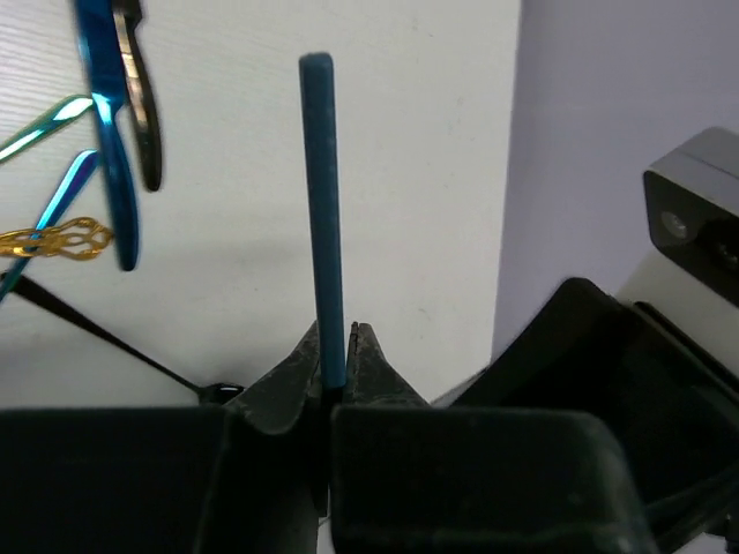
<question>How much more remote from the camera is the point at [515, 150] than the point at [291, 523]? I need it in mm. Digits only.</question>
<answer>694</answer>
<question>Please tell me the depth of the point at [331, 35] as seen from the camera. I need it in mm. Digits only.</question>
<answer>390</answer>
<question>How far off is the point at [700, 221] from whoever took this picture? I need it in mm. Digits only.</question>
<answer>132</answer>
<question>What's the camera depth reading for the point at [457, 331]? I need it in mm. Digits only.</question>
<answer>665</answer>
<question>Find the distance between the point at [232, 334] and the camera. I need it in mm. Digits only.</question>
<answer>362</answer>
